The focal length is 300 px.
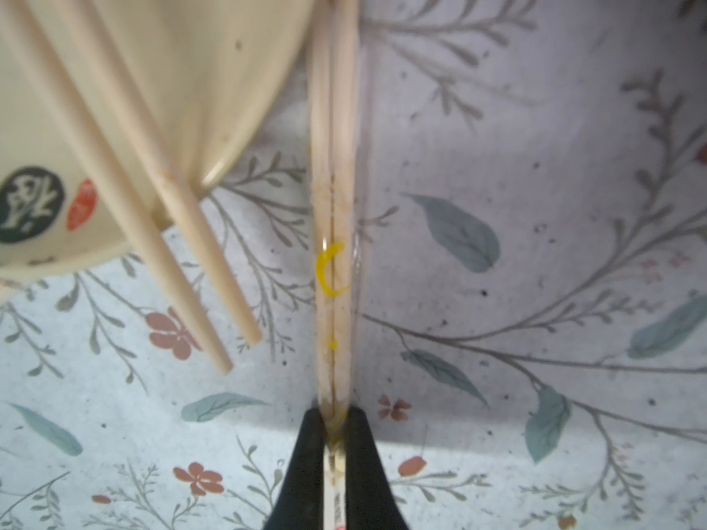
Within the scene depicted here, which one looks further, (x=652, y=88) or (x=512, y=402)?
(x=512, y=402)

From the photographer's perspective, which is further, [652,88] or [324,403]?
[324,403]

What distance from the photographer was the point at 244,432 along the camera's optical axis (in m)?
0.101

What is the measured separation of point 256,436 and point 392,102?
105 mm

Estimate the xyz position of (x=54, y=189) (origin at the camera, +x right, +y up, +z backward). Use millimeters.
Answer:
(-67, 16, -62)

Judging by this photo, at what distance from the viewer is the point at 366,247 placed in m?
0.075

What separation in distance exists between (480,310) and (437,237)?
0.023 metres

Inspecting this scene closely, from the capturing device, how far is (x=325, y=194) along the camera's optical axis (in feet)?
0.228

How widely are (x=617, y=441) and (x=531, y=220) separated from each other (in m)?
0.077

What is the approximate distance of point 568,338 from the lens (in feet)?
0.275

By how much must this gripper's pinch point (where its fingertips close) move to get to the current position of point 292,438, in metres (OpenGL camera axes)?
(-0.016, -0.007, -0.006)

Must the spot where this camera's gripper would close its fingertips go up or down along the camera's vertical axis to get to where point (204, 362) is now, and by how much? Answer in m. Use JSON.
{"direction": "up", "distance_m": 0.021}

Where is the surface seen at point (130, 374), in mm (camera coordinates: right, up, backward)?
(-73, -33, -93)

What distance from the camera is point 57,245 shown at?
0.058 m

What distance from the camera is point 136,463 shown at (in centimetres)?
10.9

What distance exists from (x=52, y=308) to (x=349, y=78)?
0.105m

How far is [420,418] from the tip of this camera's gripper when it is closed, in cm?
2.7

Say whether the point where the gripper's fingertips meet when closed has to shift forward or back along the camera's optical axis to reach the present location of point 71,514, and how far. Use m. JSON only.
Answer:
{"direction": "forward", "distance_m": 0.028}

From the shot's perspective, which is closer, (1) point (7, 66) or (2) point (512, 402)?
(1) point (7, 66)

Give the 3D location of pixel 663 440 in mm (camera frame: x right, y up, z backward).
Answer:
(94, -50, -97)

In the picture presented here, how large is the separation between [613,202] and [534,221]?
0.054ft

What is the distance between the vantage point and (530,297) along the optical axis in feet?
0.261

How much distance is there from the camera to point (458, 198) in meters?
0.070

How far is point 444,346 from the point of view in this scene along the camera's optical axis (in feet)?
0.282
